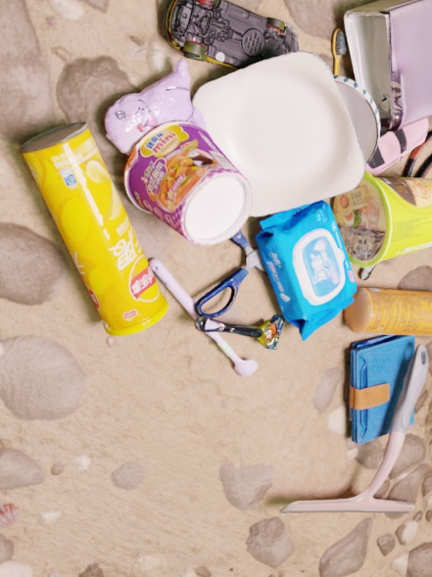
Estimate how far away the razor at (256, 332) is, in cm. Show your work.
Opposite edges: (194, 325), (283, 325)
Physical size across the view ≈ 10.2 cm
Apparent size = 283 − 194 = 89 px
Focal length ≈ 900 px
Distance from the camera = focal length × physical size / apparent size = 900 × 10.2 / 89 = 103.1 cm
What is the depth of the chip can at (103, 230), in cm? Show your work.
Opposite edges: (49, 129), (144, 330)
Physical size across the view ≈ 22.4 cm
Apparent size = √((144 − 49)² + (330 − 129)²) = 222 px
Distance from the camera = focal length × physical size / apparent size = 900 × 22.4 / 222 = 90.8 cm
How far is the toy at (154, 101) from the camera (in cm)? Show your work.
Opposite edges: (104, 124), (191, 93)
Physical size across the view ≈ 9.5 cm
Apparent size = √((191 − 104)² + (124 − 93)²) = 92 px
Distance from the camera = focal length × physical size / apparent size = 900 × 9.5 / 92 = 92.9 cm
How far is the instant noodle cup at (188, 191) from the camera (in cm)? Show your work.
Opposite edges: (133, 147), (246, 221)
Physical size across the view ≈ 13.9 cm
Apparent size = √((246 − 133)² + (221 − 147)²) = 135 px
Distance from the camera = focal length × physical size / apparent size = 900 × 13.9 / 135 = 92.7 cm
